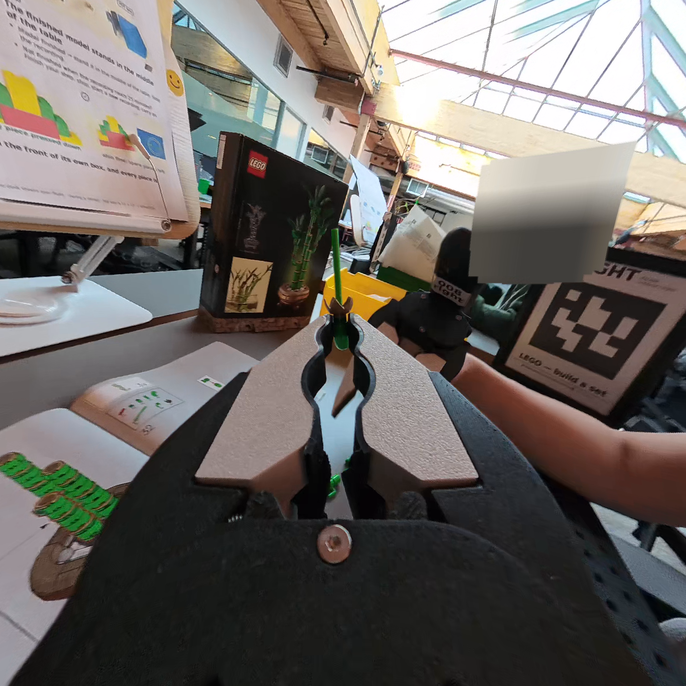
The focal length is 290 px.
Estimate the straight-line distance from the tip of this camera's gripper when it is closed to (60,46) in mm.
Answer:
364

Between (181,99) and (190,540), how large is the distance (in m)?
0.502

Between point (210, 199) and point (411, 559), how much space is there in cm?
253.3

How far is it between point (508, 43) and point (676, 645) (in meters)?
7.492

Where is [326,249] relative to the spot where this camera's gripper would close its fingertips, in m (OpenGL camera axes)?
(-0.029, 0.151, -0.354)

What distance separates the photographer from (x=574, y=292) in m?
0.564

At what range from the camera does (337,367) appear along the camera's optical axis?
472 mm

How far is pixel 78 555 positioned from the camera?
165 mm

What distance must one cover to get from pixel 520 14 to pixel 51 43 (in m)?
7.207

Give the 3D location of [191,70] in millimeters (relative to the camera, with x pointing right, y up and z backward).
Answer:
(-2049, 3684, -3898)

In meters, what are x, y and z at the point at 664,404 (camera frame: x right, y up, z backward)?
(1.383, -0.264, -1.239)

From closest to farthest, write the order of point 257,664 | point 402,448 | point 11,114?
point 257,664, point 402,448, point 11,114

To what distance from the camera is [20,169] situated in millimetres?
236

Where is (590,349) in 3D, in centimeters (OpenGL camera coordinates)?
(47.6, -1.3, -55.5)

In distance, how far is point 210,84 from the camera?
4187mm

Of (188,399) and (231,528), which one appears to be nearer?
(231,528)

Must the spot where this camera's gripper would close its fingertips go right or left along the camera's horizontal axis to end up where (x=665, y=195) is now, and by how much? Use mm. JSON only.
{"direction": "right", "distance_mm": 5058}

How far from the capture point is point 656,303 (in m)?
0.482

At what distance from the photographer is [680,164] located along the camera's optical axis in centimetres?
441.8

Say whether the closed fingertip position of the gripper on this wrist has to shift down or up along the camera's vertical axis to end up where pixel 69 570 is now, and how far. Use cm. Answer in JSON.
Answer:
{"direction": "down", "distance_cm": 14.0}

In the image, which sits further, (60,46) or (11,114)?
(60,46)

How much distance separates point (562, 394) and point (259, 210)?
0.662m

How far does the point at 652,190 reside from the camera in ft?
14.978

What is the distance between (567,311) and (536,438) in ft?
1.211

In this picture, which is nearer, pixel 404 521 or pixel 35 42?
pixel 404 521

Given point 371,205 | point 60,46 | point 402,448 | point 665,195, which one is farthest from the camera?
point 665,195

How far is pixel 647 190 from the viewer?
4.588 meters
